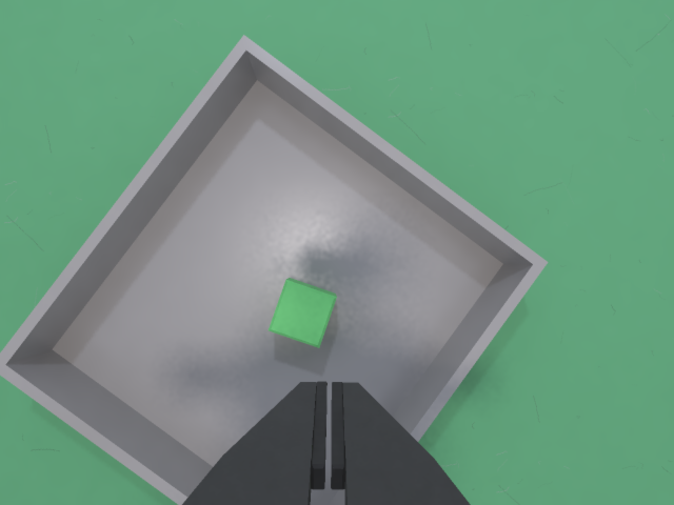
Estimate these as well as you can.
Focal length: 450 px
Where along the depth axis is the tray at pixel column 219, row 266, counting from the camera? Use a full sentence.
The tray at pixel column 219, row 266 sits 20.8 centimetres from the camera.
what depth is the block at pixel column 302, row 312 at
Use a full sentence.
The estimated depth of the block at pixel column 302, row 312 from the camera is 18.7 centimetres.
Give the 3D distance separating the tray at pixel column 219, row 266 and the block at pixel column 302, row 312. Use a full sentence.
The 3D distance between the tray at pixel column 219, row 266 and the block at pixel column 302, row 312 comes to 4.9 centimetres.
